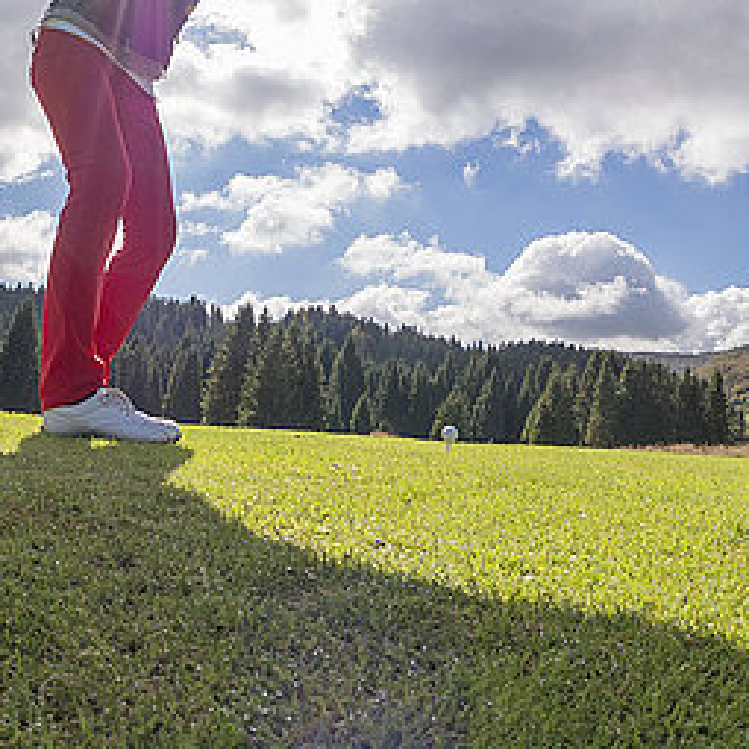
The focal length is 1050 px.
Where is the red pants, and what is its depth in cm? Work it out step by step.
Location: (98, 210)
Endpoints: (89, 395), (101, 54)
Size in the image = sqrt((101 - 89)^2 + (395 - 54)^2) = 341 px
Real size: about 80.1 cm
Distance from the camera = focal length * real size / size in the image = 1050 * 80.1 / 341 = 246.6 cm
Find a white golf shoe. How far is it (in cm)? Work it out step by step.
Location: (107, 418)
Endpoints: (45, 412), (180, 430)
Size in the image = sqrt((180 - 45)^2 + (430 - 412)^2) = 136 px
Real size: about 32.8 cm
Distance from the camera = focal length * real size / size in the image = 1050 * 32.8 / 136 = 253.2 cm
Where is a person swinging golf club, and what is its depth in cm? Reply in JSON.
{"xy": [121, 71], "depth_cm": 256.3}
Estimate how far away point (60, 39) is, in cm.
246.0
